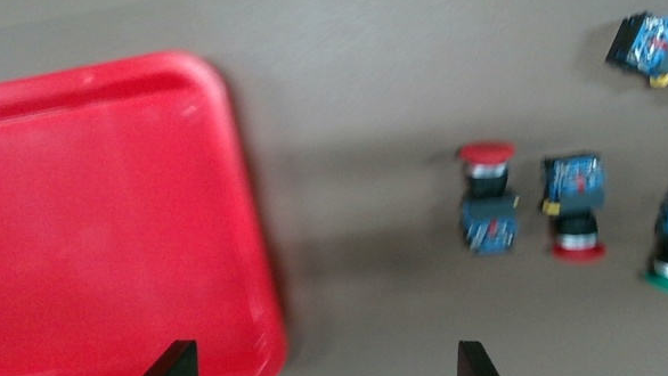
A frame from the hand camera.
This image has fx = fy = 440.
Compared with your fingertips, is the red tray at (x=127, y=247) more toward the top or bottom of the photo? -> top
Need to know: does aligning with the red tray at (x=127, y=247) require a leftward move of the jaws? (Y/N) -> Y
